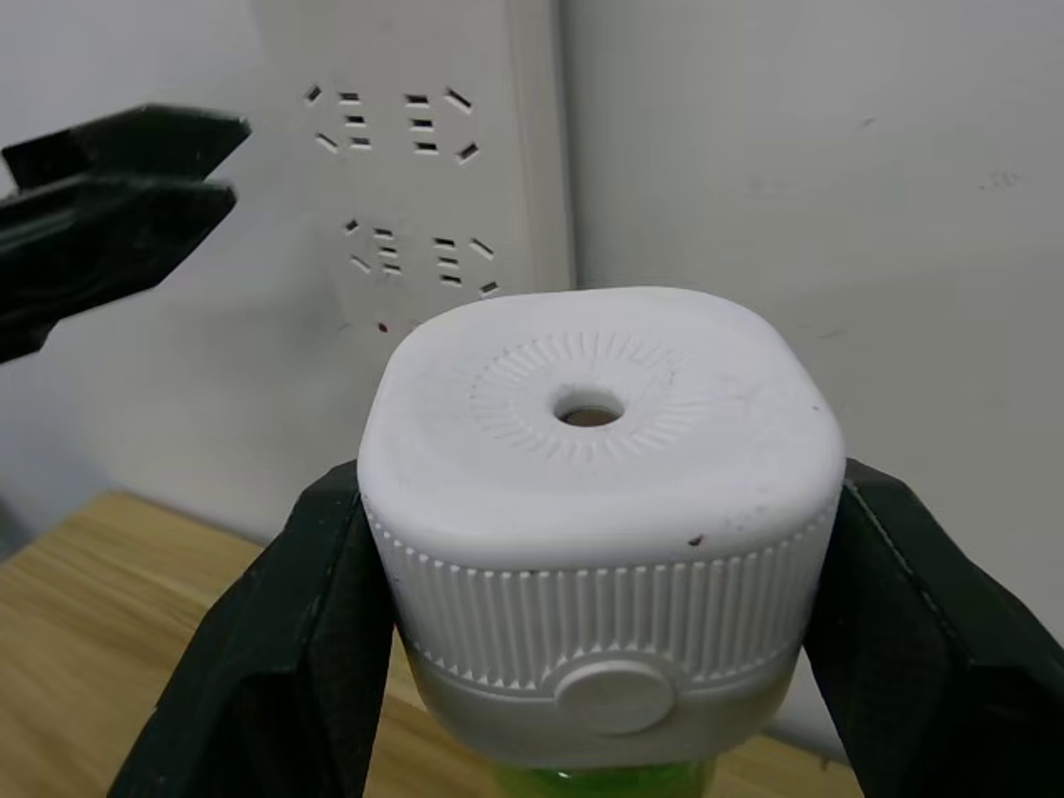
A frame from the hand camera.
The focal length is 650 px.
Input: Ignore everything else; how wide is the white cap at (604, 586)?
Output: 1.9 in
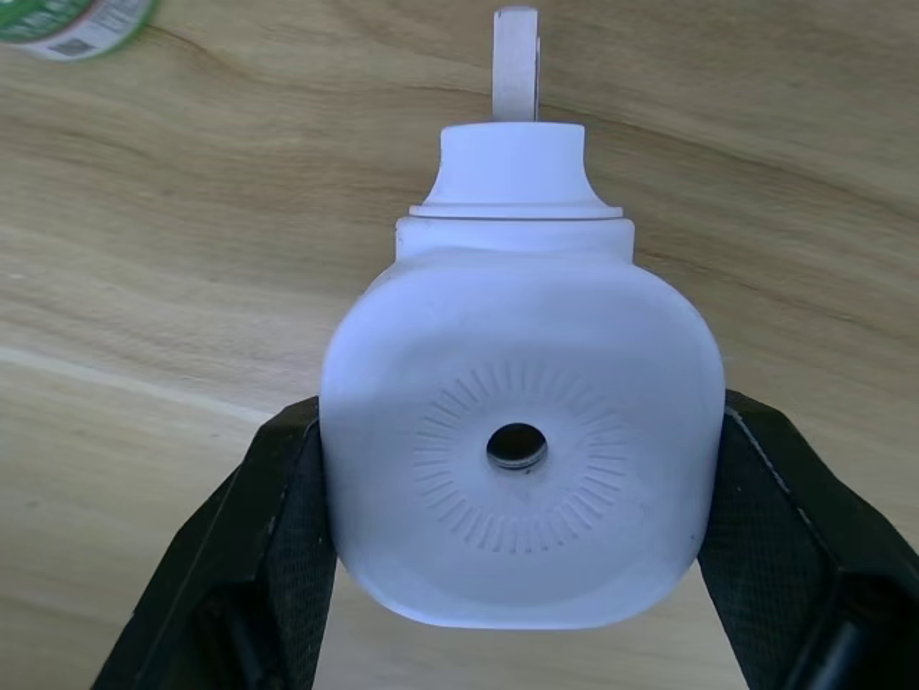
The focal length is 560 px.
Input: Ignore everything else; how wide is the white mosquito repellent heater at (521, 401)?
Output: 2.0 in
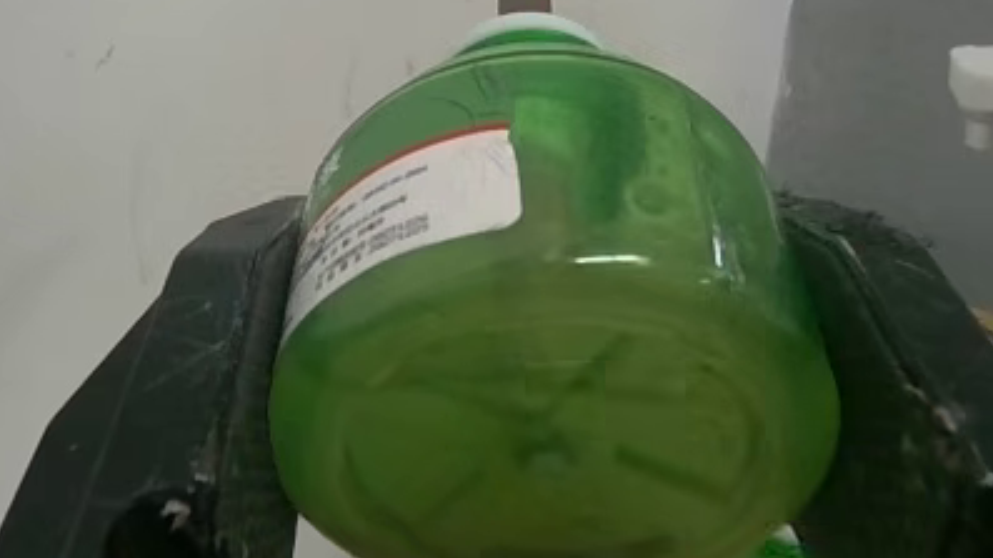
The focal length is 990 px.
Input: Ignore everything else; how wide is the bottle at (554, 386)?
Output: 1.8 in
